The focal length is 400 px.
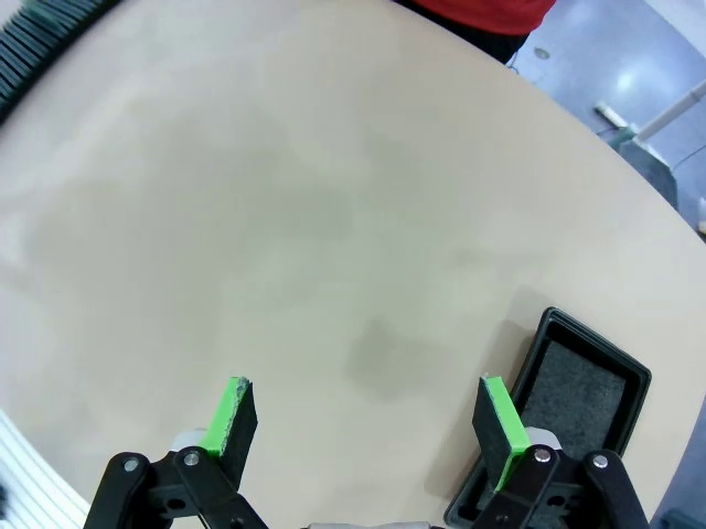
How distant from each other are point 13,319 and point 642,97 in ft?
7.558

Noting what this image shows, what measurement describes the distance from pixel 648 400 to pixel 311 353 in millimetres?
334

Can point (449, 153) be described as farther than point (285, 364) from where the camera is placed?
Yes

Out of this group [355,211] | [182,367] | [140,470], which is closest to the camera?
[140,470]

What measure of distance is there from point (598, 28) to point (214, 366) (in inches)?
91.92

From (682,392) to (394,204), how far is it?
0.373 m

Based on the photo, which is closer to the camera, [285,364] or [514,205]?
[285,364]

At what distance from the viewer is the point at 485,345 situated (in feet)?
1.011

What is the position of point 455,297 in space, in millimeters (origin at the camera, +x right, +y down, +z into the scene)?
(82, 19, 315)

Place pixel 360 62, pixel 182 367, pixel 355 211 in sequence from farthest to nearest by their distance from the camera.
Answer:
pixel 360 62 > pixel 355 211 > pixel 182 367

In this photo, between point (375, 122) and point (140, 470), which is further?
point (375, 122)

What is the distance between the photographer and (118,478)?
0.076 metres

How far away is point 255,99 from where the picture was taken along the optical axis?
0.338m

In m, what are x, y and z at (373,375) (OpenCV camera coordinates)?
(0.015, 0.078, 0.298)

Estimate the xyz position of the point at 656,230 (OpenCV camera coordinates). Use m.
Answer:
(0.334, -0.047, 0.346)

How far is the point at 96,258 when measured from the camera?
0.978 feet

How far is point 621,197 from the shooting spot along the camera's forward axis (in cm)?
35.0

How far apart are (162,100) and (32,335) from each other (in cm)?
25.8

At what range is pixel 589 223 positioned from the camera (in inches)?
13.35

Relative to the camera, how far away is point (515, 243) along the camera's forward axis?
328 millimetres

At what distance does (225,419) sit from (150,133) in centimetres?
31.9

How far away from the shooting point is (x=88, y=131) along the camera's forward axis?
0.320 meters

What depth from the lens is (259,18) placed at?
361mm
